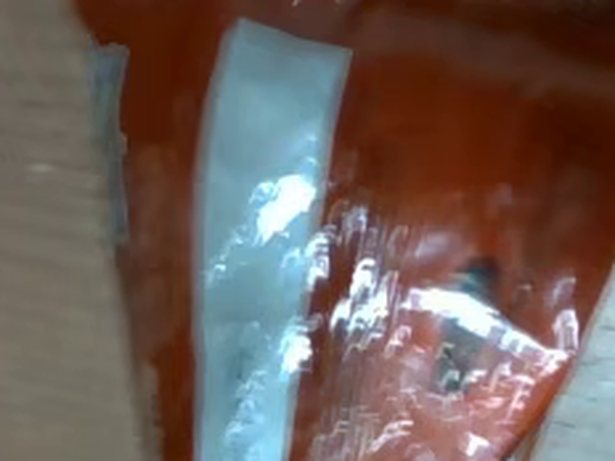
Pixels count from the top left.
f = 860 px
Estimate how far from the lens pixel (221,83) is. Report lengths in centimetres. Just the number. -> 6.3
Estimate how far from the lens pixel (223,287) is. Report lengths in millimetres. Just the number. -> 69
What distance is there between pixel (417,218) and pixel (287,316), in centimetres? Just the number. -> 1.4
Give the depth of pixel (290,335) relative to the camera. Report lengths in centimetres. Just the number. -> 6.9
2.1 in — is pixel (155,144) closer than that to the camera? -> No
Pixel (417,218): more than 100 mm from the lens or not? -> No
